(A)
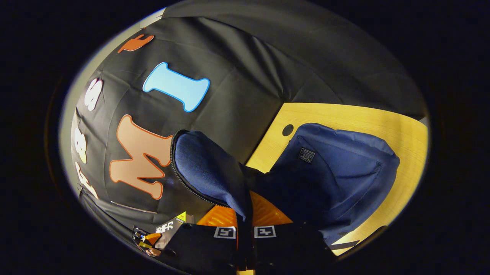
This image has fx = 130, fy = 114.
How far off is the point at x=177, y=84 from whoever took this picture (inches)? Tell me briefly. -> Looks like 17.1 inches.
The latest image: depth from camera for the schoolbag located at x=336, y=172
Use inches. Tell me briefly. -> 7.2 inches, roughly.
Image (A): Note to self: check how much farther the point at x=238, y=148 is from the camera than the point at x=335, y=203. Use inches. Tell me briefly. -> Depth difference is 18.3 inches.
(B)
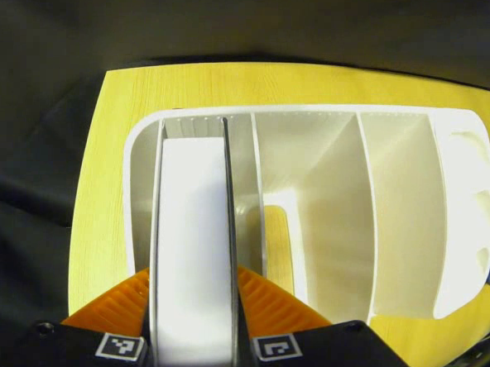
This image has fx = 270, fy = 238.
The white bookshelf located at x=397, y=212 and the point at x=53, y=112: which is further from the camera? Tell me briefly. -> The point at x=53, y=112 is deeper.
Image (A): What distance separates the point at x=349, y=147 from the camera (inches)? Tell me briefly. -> 6.8 inches, roughly.
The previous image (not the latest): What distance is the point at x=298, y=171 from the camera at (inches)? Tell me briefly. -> The camera is 9.7 inches from the point at x=298, y=171.
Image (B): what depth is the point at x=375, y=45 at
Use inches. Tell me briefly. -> I'd estimate 14.0 inches.
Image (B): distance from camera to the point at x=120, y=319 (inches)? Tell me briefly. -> 3.2 inches.
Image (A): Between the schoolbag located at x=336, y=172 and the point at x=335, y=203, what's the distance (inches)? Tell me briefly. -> 2.8 inches or so.
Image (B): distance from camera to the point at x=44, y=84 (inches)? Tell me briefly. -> Roughly 11.4 inches.
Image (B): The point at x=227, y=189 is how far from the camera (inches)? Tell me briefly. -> I'd say 4.6 inches.
